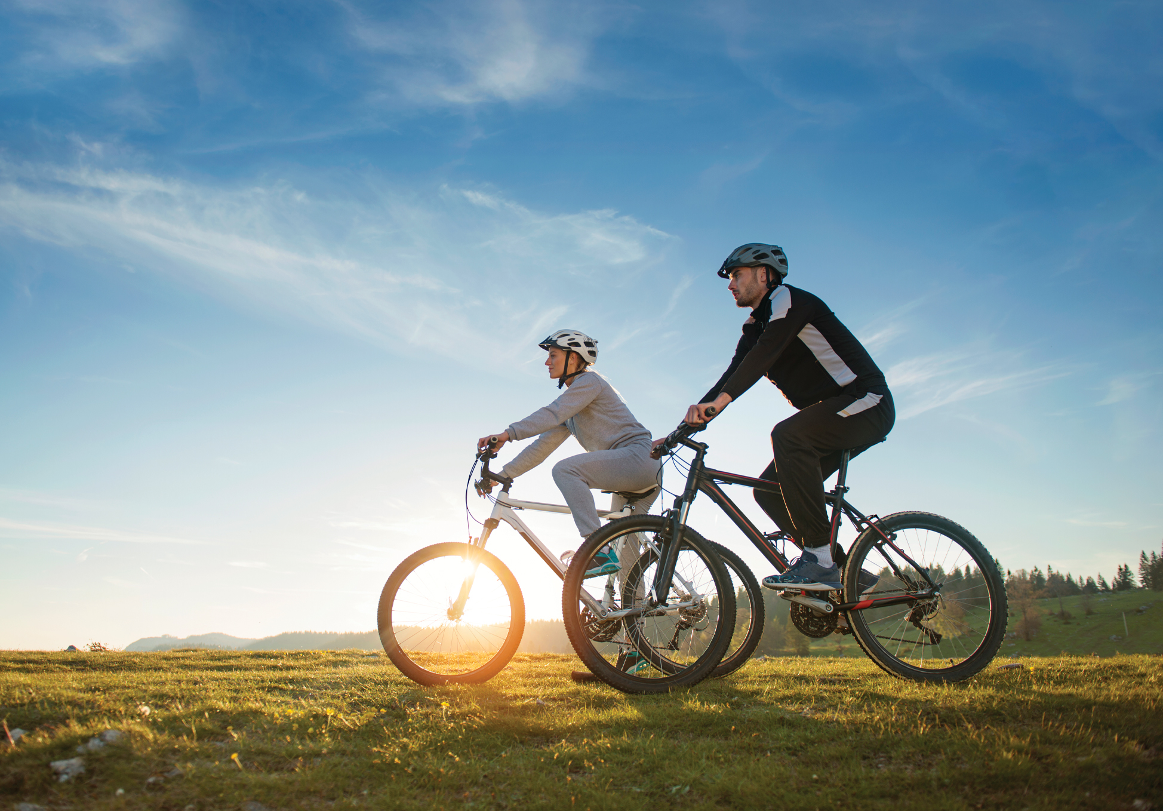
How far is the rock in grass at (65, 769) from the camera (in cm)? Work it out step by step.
Edge pixels: (51, 768), (84, 763)
Physical size ≈ 17.0 cm
Apparent size = √((84 − 51)² + (768 − 763)²) = 33 px
Focal length ≈ 640 px
Distance from the camera = focal length × physical size / apparent size = 640 × 17.0 / 33 = 329.7 cm
